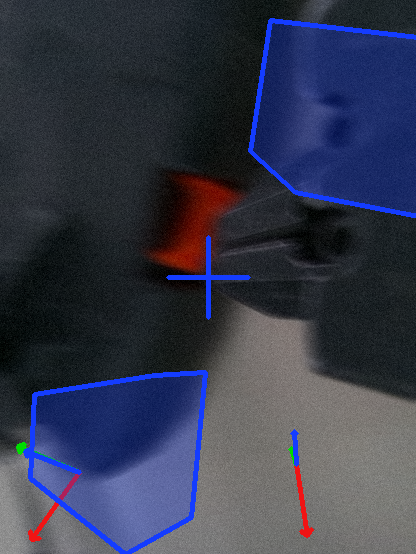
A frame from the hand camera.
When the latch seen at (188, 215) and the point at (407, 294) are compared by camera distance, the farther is the latch seen at (188, 215).
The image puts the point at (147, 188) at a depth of 11.2 centimeters.
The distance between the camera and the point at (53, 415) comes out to 14.4 centimeters.
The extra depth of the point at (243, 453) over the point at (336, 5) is 12.7 centimeters.
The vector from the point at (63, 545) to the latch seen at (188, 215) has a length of 28.8 centimeters.
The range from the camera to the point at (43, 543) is 28.0 centimeters.
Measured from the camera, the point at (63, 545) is 26.5 centimeters away.
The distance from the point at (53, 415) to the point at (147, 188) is 9.9 centimeters.
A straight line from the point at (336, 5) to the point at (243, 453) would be 17.2 centimeters long.
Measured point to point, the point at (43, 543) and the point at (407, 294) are 35.3 centimeters apart.
